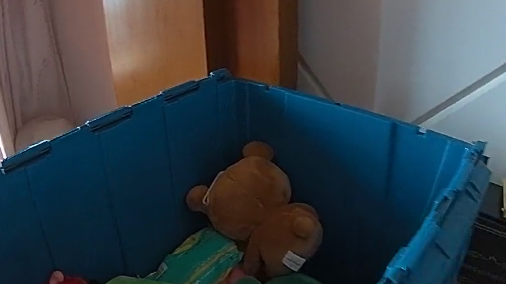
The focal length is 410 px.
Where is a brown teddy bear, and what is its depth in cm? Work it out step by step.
Position in the image: (247, 205)
Edge pixels: (224, 170), (301, 265)
Apparent span = √((301 - 224)² + (265 - 170)²) = 122 px
Physical span ≈ 17.2 cm
Distance = focal length · physical span / apparent span = 410 · 17.2 / 122 = 57.8 cm
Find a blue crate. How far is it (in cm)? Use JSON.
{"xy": [90, 202], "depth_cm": 48.2}
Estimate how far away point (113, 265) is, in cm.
53.7
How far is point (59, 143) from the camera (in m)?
0.431
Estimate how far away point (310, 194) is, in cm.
58.7
